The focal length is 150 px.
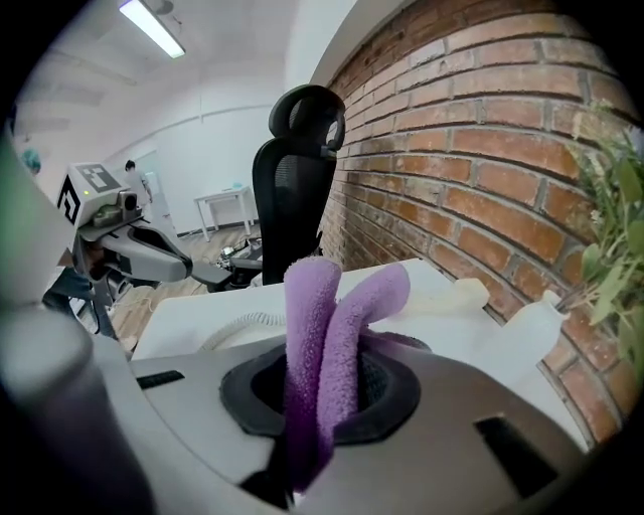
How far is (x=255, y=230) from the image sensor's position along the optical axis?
2.577 metres

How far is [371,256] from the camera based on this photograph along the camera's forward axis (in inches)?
22.98

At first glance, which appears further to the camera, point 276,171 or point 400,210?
point 400,210

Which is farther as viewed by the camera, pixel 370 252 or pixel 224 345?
pixel 370 252

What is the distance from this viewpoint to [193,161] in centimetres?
192.5

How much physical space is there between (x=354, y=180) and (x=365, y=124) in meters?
0.232

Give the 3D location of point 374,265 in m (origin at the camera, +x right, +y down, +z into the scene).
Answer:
(0.198, 0.032, 0.571)

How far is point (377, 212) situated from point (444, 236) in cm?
26.1

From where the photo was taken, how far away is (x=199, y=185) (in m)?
2.163

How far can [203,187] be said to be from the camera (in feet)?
7.244

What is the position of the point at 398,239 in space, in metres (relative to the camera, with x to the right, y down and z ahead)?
(0.222, -0.050, 0.419)

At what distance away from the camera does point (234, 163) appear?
2177 mm

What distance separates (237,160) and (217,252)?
163.1cm

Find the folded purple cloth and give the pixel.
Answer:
(328,322)

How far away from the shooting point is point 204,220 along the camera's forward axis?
8.144 feet

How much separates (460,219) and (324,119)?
45.0 cm

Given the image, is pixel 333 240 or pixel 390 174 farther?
pixel 333 240

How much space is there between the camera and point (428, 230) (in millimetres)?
314
